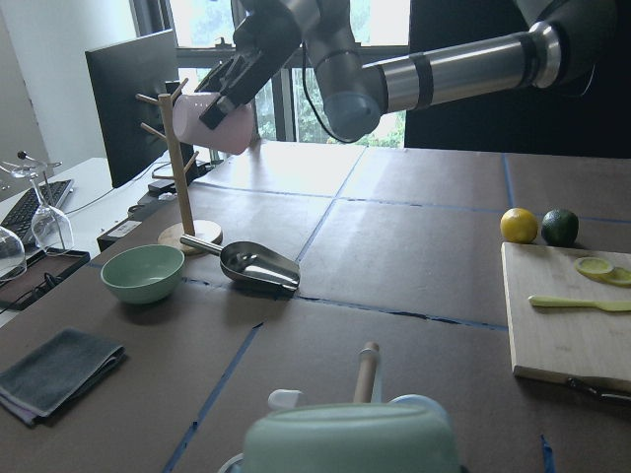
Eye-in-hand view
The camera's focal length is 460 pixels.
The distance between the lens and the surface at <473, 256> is 77.6cm.
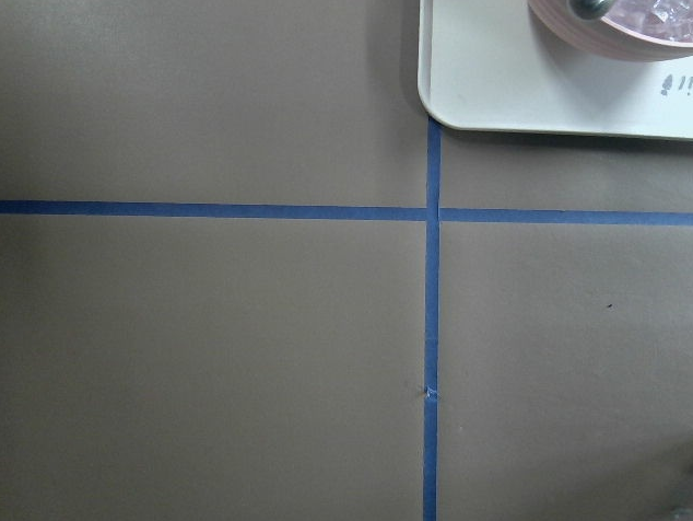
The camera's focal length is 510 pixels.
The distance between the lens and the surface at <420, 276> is 38.2cm.
